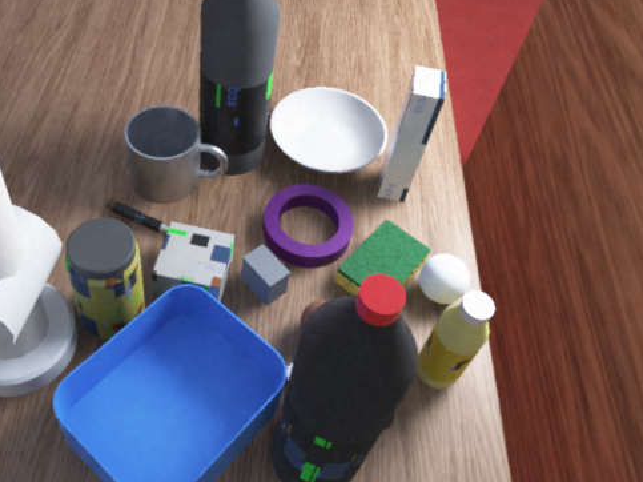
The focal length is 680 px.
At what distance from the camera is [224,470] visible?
67.4 cm

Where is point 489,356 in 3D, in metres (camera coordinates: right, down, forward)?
(0.187, 0.128, 0.792)

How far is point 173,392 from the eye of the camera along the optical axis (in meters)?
0.705

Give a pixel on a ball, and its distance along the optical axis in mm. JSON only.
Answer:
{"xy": [443, 278], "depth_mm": 780}

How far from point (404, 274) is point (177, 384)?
0.932 feet

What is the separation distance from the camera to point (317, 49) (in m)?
1.059

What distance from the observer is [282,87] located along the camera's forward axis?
0.998 meters

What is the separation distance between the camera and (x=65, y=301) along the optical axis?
70.9cm

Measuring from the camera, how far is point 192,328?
2.458ft

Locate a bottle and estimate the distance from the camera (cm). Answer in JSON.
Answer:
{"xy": [455, 340], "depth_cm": 67.9}

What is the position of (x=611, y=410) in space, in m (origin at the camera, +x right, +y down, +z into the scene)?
(0.414, 0.240, 1.029)

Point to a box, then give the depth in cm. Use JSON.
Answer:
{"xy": [193, 260], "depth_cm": 74.6}

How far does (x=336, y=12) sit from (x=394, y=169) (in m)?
0.406

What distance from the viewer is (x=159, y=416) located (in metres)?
0.689

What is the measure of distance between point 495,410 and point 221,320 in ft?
1.010

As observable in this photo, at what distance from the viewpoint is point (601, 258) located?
1.085m
